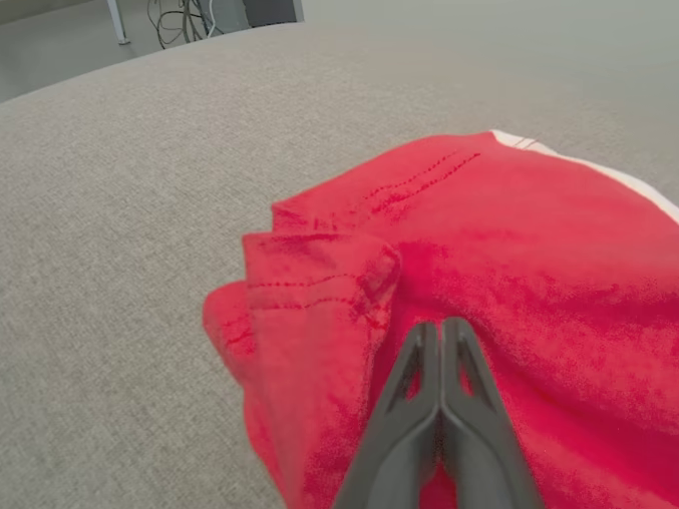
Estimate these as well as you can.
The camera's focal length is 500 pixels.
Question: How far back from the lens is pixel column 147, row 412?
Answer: 16.5 cm or so.

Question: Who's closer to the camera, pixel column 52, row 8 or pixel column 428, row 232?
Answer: Looks like pixel column 428, row 232.

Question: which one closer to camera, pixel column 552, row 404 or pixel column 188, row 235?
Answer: It's pixel column 552, row 404.

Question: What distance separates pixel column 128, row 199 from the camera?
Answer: Maybe 26.5 cm.

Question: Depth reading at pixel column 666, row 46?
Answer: Close to 50.2 cm.

